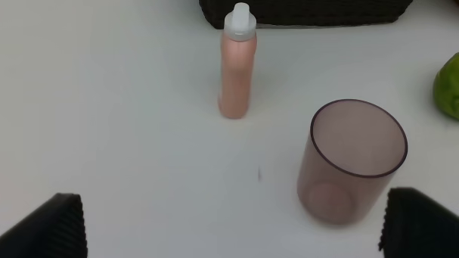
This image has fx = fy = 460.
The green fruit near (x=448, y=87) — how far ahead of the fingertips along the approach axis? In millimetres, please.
321 millimetres.
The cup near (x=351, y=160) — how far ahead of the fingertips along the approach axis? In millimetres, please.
243 millimetres.
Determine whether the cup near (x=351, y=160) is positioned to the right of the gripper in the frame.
Yes.
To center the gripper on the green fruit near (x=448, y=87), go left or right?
Right.
